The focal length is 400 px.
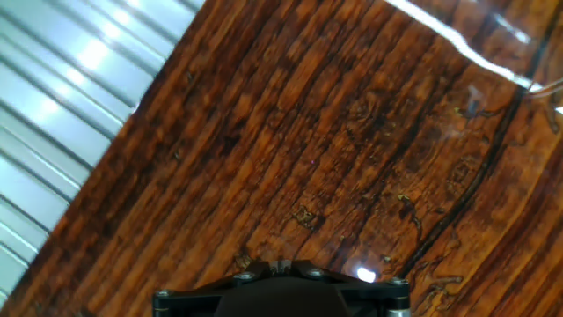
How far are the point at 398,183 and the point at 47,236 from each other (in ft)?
1.209

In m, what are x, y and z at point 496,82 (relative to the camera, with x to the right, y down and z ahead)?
(0.219, -0.084, 0.412)

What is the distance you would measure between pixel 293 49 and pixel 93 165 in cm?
24.1

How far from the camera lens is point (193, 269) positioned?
16.24 inches

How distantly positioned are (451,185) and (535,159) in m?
0.089

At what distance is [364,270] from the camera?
410 millimetres

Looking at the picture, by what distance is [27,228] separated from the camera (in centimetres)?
41.7

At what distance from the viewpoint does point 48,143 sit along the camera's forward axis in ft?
1.371

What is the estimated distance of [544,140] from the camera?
0.410 meters

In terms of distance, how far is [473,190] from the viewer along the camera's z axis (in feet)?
1.344

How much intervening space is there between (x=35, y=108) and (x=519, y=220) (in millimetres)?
516

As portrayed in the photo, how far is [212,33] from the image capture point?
16.45 inches

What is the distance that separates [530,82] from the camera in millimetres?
411

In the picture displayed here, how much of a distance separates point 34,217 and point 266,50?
29.8 centimetres

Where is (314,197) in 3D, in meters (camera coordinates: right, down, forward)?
(0.031, 0.035, 0.412)

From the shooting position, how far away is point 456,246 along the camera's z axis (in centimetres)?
40.9

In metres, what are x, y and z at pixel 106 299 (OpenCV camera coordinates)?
(-0.186, 0.141, 0.414)

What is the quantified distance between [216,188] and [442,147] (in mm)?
237
